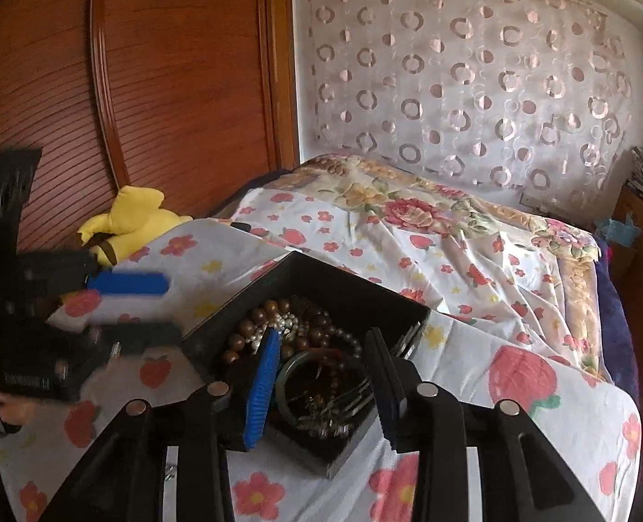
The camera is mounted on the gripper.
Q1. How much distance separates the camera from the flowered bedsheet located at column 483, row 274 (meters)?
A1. It's roughly 0.668 meters from the lens.

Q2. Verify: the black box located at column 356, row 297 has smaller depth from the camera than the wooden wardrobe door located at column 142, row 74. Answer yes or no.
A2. Yes.

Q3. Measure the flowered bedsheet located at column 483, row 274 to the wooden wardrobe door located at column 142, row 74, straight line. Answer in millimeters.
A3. Around 1139 millimeters.

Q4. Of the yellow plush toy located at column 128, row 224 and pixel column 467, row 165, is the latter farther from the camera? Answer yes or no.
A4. Yes.

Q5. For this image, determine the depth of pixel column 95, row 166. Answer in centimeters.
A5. I'd estimate 57.6 centimeters.

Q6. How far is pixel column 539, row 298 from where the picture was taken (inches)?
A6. Looks like 22.6 inches.

